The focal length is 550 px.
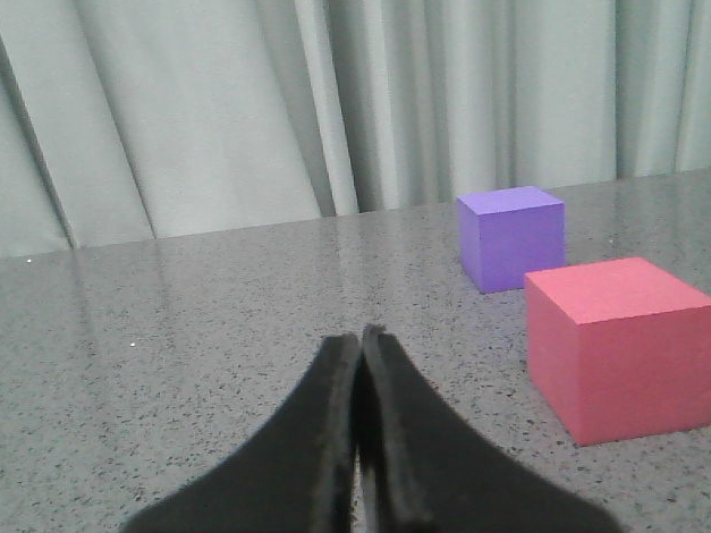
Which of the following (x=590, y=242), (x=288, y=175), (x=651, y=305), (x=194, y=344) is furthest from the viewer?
(x=288, y=175)

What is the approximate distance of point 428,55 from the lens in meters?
0.64

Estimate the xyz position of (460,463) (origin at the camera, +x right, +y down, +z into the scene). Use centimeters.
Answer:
(1.2, 2.3, 6.7)

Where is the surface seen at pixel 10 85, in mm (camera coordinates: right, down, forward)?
(-371, -195, 597)

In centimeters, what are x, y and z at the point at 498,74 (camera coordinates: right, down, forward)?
(16.6, -22.3, 63.8)

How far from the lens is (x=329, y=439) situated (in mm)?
73

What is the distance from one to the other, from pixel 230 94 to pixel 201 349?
0.34m

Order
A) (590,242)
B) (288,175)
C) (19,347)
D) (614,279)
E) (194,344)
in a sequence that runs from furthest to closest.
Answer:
(288,175) → (590,242) → (19,347) → (194,344) → (614,279)

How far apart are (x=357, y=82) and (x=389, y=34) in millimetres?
63

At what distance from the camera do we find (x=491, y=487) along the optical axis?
0.203 feet

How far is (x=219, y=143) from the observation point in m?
0.63

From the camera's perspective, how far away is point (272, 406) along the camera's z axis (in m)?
0.30

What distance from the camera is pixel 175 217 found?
65.3cm

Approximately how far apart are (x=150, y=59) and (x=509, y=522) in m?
0.64

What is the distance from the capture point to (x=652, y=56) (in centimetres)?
60.5

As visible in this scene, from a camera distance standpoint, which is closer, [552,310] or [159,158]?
[552,310]

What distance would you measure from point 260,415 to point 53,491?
9.7 cm

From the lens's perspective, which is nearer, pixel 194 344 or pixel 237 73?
pixel 194 344

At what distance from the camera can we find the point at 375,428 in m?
0.09

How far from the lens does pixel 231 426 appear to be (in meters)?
0.29

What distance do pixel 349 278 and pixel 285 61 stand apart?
0.30 meters

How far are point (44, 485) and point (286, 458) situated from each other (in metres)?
0.25

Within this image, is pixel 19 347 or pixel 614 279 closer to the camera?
pixel 614 279
